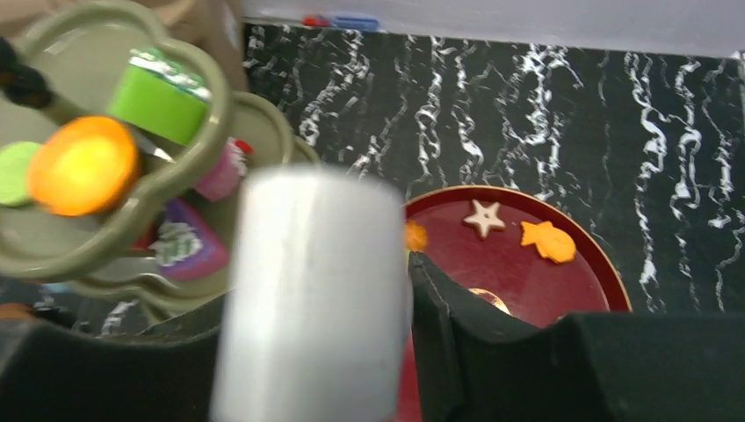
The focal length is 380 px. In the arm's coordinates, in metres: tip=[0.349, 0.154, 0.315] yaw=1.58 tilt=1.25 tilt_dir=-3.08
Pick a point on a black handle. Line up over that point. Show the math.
Black handle: at (24, 85)
Going straight down, the gripper lands at: (353, 259)
Offset right in the picture ~ -0.182 m
Offset up in the picture ~ 0.104 m
Picture right, in the arm's axes = (cos(yaw), sin(yaw)) = (cos(1.58), sin(1.58)) = (-0.009, 1.000)
Picture up, in the arm's axes = (-sin(yaw), cos(yaw)) = (-1.000, -0.009)
Move = offset right * picture right + offset up * picture up = -0.182 * (-0.009, 1.000) + 0.104 * (-1.000, -0.009) = (-0.102, -0.183) m
New position = tip + move = (0.349, 0.154) + (-0.102, -0.183) = (0.247, -0.029) m
Distance to move = sqrt((-0.102)**2 + (-0.183)**2) = 0.210 m
Lined up before moving (within 0.02 m)? 0.210 >= 0.02, so no
